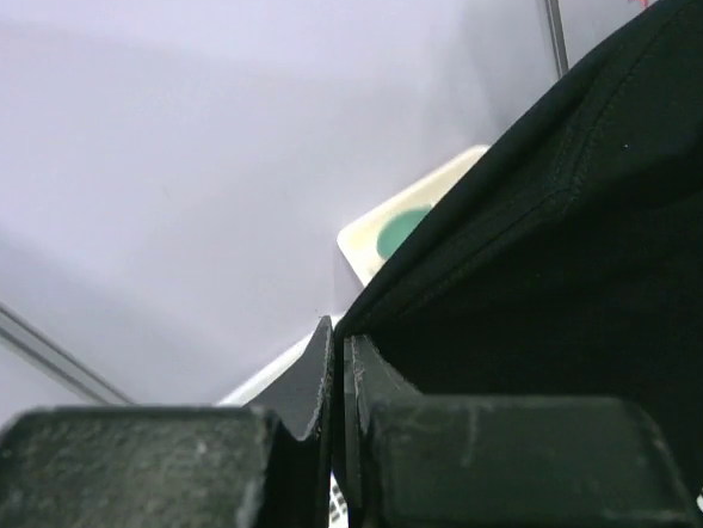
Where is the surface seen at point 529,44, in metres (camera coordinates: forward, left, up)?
(0.667, -0.254, 0.313)

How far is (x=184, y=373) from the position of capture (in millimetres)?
745

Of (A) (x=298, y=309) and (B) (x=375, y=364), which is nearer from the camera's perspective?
(B) (x=375, y=364)

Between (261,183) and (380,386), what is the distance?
0.581 metres

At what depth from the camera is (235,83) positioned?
572 millimetres

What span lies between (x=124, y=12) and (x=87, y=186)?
0.666 ft

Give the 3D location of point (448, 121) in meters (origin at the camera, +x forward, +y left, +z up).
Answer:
(0.686, -0.141, 0.208)

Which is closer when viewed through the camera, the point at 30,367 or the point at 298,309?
the point at 30,367

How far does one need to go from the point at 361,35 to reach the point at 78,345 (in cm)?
57.6

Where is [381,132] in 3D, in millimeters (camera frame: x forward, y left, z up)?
(661, -42, 185)

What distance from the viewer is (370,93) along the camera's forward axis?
2.073ft

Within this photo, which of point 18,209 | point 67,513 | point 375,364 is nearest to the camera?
point 67,513

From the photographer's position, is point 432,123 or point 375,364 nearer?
point 375,364

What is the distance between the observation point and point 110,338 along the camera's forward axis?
67.7cm

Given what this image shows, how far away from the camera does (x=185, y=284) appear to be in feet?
2.213

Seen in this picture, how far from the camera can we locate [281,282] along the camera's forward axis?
0.724 meters

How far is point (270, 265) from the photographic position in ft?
2.312

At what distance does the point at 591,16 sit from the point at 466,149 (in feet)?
0.844

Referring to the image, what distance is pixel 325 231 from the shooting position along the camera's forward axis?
0.706m

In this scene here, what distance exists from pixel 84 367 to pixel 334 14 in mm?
592

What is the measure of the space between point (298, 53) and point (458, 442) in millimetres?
617

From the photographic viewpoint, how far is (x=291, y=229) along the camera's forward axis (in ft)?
2.257

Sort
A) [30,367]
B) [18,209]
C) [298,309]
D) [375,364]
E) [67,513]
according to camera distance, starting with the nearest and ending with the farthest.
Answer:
[67,513], [375,364], [18,209], [30,367], [298,309]
